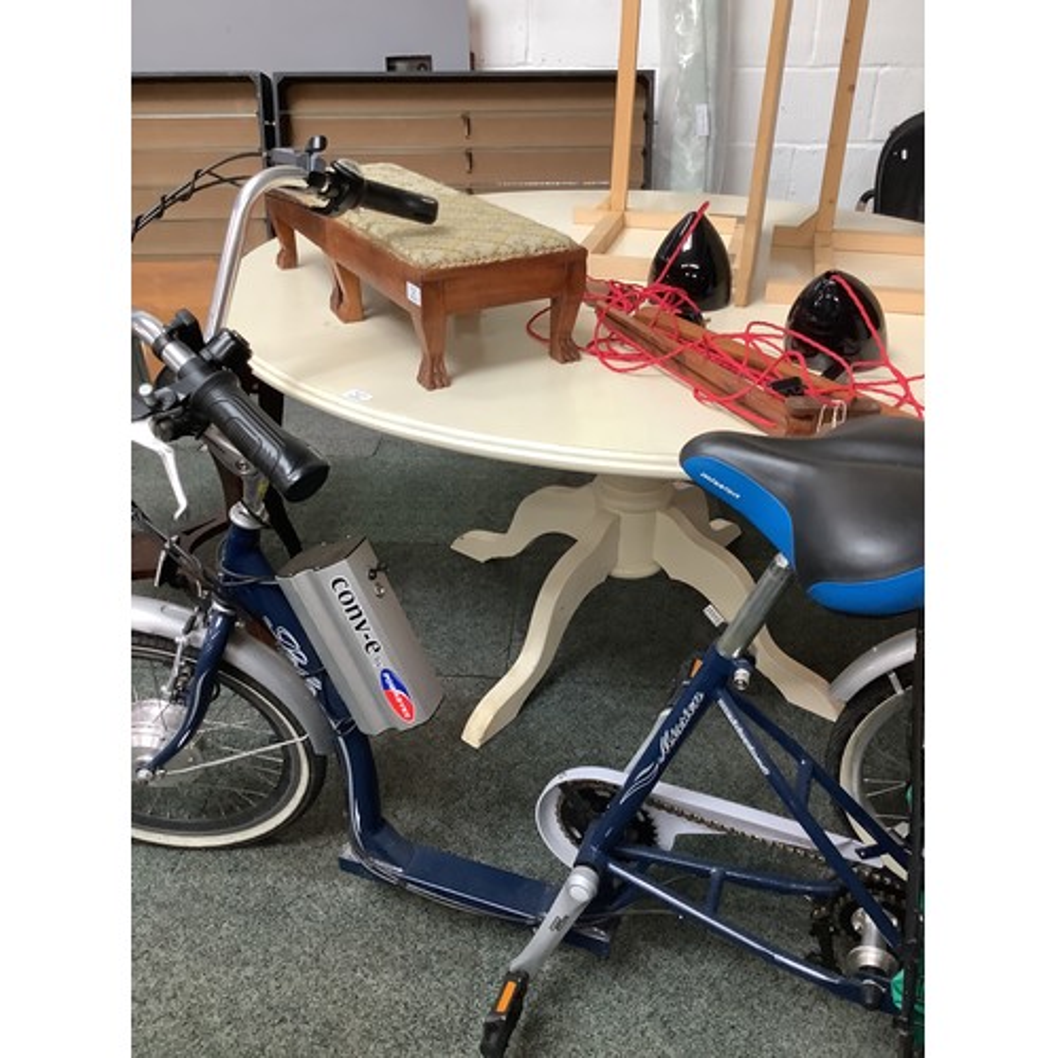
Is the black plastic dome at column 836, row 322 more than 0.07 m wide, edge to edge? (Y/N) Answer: Y
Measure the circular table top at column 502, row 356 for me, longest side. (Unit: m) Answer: 1.095 m
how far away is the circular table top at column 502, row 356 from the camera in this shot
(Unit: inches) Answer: 94.6 in
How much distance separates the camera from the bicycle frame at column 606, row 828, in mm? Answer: 2169 mm
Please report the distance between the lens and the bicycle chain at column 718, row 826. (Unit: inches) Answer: 88.6 in
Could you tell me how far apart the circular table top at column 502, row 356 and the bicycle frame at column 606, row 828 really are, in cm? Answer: 78.6 cm
